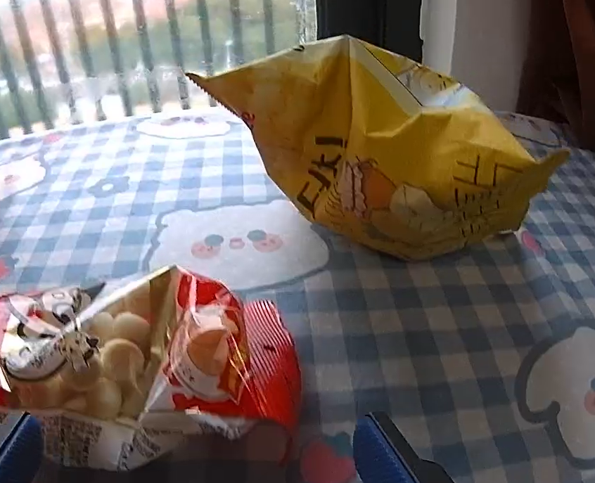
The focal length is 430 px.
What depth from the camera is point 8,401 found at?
0.096m

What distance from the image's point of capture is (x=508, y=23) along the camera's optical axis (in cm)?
39.6

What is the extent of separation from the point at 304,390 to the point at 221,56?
1884 millimetres

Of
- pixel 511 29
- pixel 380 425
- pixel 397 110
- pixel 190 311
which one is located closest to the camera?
pixel 380 425

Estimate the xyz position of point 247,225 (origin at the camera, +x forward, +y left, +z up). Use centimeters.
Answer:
(24.6, 2.8, 0.9)

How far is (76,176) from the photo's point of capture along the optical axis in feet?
0.960

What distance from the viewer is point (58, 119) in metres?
1.831

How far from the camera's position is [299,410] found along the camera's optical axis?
0.157 metres

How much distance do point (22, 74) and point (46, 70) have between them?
0.415 ft

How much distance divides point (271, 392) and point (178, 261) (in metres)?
0.115

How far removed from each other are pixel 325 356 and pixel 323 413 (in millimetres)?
27

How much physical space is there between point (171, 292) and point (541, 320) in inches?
7.28

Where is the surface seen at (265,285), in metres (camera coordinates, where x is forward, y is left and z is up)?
(0.209, 0.015, -0.021)

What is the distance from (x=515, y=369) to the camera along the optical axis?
0.580 ft

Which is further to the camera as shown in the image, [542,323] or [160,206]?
[160,206]

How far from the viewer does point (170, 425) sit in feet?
0.355

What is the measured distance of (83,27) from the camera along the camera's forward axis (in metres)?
1.577

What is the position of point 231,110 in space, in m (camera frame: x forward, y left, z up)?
(0.174, 0.025, 0.055)

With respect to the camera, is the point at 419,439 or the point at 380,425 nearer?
the point at 380,425

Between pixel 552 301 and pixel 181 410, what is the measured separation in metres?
0.203

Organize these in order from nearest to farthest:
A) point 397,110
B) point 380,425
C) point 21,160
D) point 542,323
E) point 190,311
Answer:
point 380,425 → point 190,311 → point 397,110 → point 542,323 → point 21,160

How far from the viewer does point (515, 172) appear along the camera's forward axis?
0.399ft
